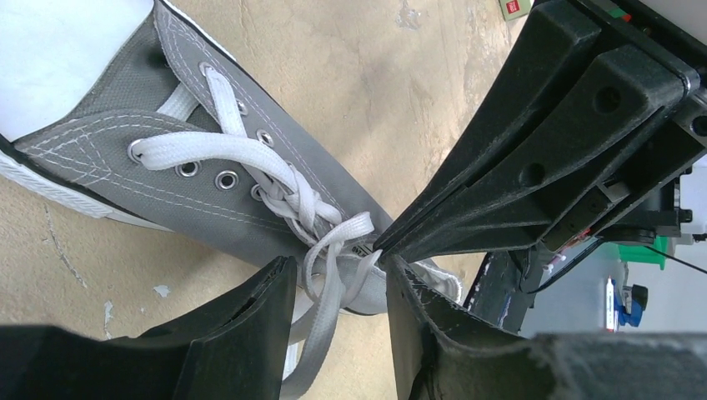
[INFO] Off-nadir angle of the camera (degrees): 43°
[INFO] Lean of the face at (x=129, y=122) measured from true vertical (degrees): 72°
